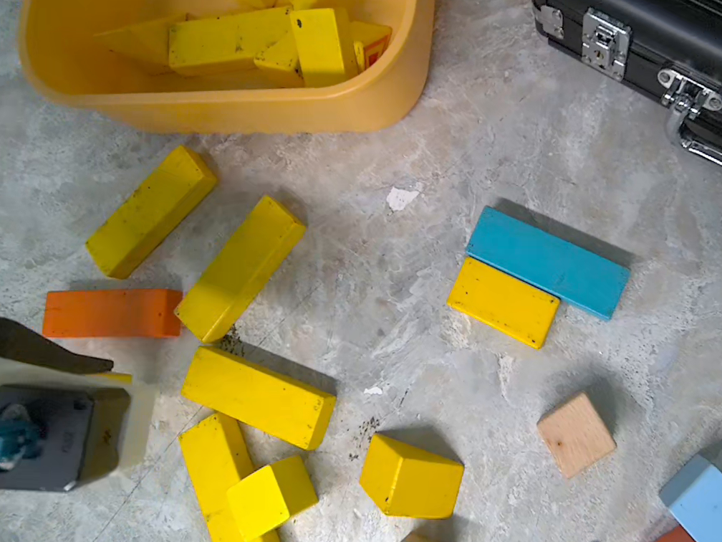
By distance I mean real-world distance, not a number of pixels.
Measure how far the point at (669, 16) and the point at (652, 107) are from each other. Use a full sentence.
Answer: A string stretched from the point at (669, 16) to the point at (652, 107) would measure 6.2 cm.
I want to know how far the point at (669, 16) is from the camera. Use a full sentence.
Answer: The distance between the lens and the point at (669, 16) is 20.9 cm.
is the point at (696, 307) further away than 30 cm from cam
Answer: nope
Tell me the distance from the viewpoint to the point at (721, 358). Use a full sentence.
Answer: The depth of the point at (721, 358) is 22.3 cm.
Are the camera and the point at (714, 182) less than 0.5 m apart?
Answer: yep
